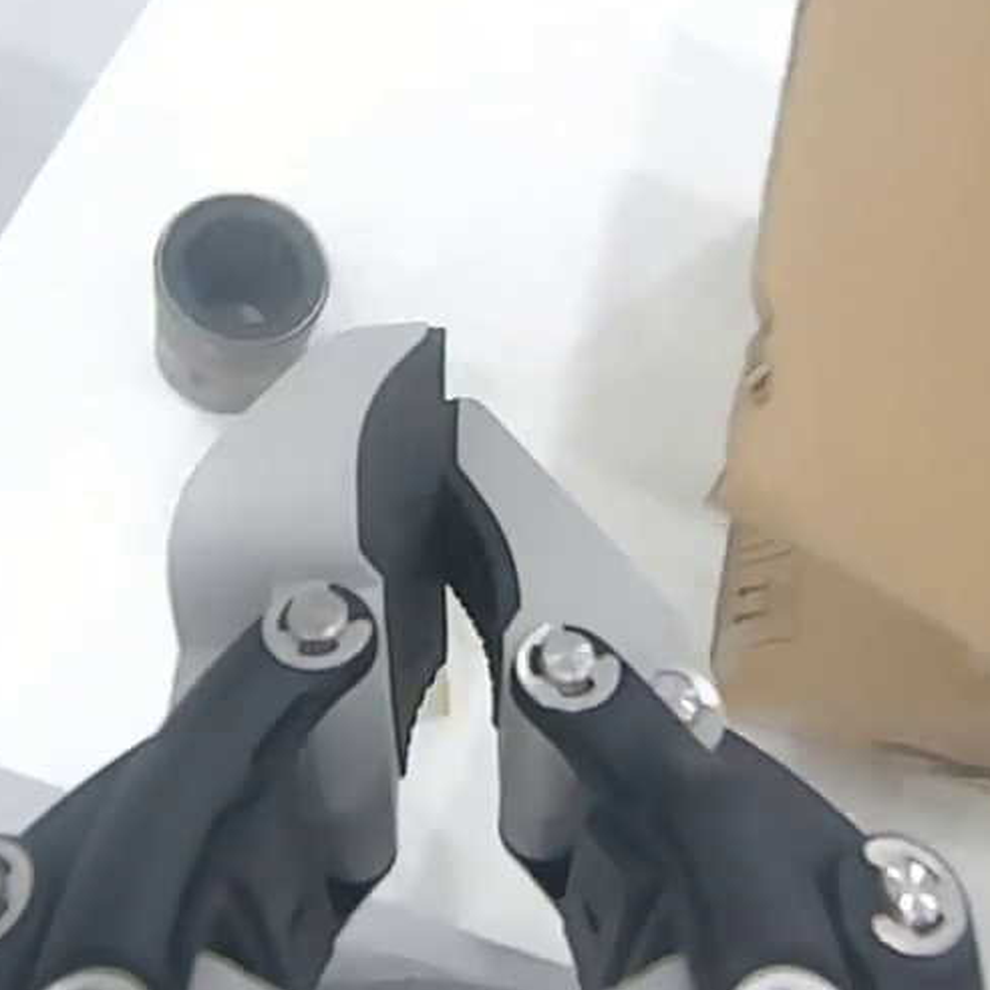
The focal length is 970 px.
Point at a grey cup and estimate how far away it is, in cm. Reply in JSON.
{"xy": [240, 304], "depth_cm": 28.4}
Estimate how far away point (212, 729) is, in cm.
8.2
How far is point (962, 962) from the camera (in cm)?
7.0
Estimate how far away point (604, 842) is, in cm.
8.6
